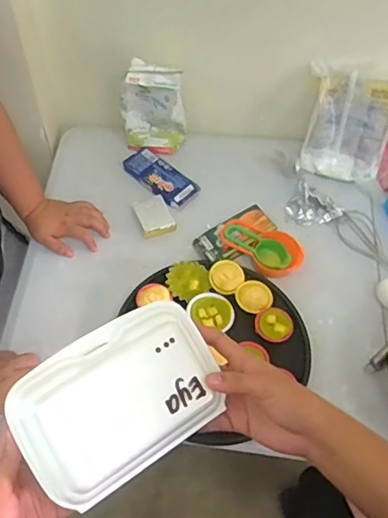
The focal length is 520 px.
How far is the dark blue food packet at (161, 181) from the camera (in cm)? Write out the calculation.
Opposite edges: (130, 155), (188, 200)
Physical size ≈ 13.4 cm
Size in the image = √((188 − 130)² + (200 − 155)²) = 73 px
Depth = focal length × physical size / size in the image = 520 × 13.4 / 73 = 95.5 cm
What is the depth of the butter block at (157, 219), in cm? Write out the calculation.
Opposite edges: (147, 198), (162, 234)
Physical size ≈ 6.9 cm
Size in the image = √((162 − 147)² + (234 − 198)²) = 39 px
Depth = focal length × physical size / size in the image = 520 × 6.9 / 39 = 92.0 cm
